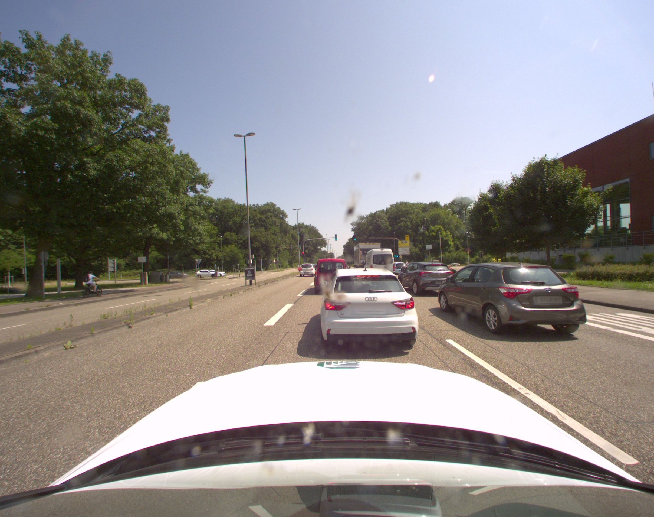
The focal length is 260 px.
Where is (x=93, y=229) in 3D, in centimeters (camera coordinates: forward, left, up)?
(1822, 1573, 190)

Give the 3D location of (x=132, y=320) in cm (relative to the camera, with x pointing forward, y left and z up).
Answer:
(657, 475, -150)

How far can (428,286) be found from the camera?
37.6 feet

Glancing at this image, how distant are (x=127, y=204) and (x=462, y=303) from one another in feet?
73.5

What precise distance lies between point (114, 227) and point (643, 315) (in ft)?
89.8

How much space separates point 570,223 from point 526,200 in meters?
2.83

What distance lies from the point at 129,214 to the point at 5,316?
31.2ft

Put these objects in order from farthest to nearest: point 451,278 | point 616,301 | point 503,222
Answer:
point 503,222, point 616,301, point 451,278

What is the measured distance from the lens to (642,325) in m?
5.84

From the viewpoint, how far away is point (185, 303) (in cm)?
966

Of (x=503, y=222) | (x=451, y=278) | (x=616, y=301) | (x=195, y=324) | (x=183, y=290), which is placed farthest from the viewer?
(x=183, y=290)

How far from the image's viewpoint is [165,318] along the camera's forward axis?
7.66m

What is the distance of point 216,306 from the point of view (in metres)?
9.55

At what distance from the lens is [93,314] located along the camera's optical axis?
9.99 m

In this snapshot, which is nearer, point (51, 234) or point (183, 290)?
point (51, 234)

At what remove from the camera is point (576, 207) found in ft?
51.6

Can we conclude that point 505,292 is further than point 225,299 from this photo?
No

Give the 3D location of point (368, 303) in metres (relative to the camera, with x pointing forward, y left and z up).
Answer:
(4.44, -0.71, -0.76)

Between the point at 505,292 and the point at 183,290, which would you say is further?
the point at 183,290

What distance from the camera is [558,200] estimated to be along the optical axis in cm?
1622

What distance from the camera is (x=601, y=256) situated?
904 inches

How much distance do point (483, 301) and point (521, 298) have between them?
0.84 m

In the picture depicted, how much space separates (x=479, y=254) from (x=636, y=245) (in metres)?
57.9
